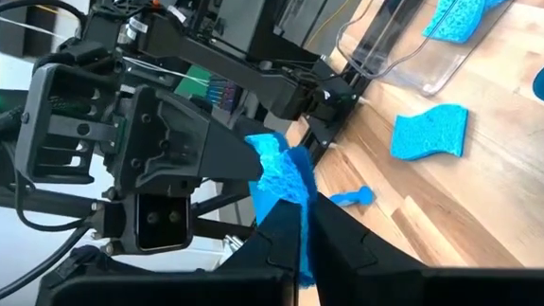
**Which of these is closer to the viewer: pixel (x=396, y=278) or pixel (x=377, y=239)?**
Pixel (x=396, y=278)

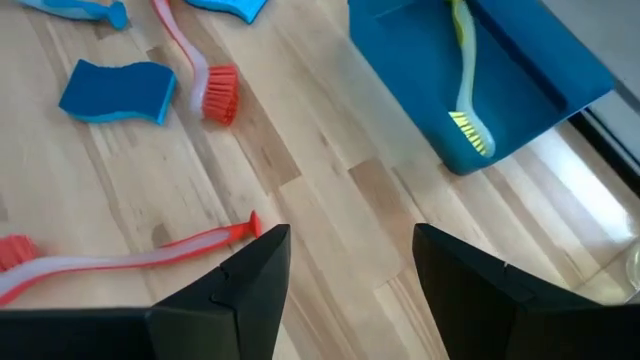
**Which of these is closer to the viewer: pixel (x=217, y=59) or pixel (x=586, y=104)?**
Pixel (x=586, y=104)

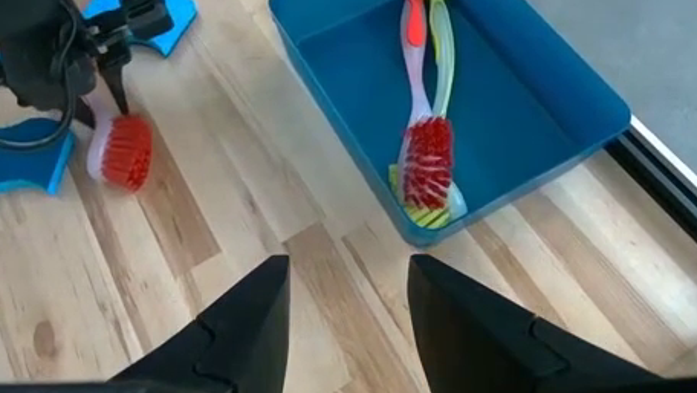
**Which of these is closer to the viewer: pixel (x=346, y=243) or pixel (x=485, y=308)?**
Pixel (x=485, y=308)

